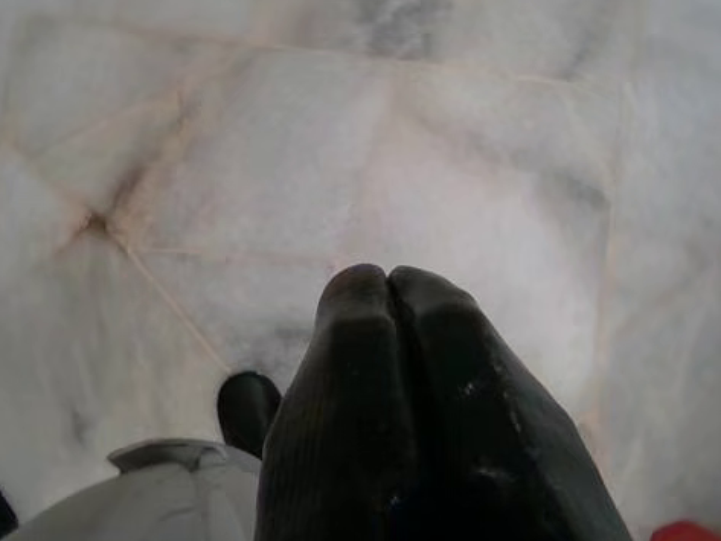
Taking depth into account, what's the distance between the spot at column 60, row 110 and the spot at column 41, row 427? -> roughly 13.5 in
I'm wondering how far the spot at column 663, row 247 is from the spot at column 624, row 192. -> That's roughly 2.9 in.
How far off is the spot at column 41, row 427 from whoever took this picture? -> It's 25.0 in away.
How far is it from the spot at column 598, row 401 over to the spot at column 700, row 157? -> That's roughly 11.7 in.
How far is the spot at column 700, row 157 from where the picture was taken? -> Estimated at 27.7 in.
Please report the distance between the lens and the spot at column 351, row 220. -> About 26.5 in.
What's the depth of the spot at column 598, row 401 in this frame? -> About 27.2 in.
